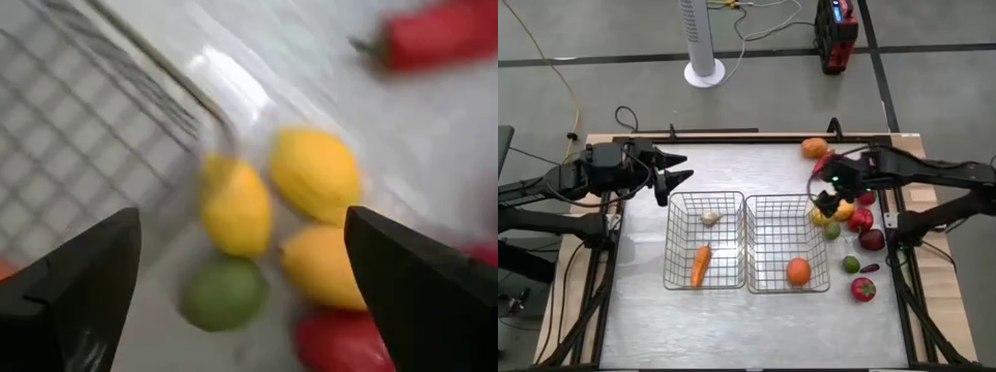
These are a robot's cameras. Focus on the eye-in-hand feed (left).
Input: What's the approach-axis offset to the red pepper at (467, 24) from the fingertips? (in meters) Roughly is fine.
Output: Looks like 0.17 meters.
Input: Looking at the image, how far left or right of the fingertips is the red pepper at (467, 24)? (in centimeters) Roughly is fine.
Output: My estimate is 15 centimeters right.
